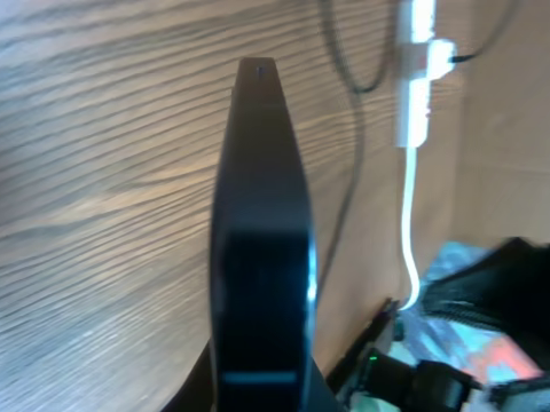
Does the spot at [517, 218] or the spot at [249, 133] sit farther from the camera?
spot at [517, 218]

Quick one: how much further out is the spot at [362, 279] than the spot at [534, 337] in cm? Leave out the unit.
33.7

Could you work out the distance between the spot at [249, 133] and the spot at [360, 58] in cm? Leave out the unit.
41.5

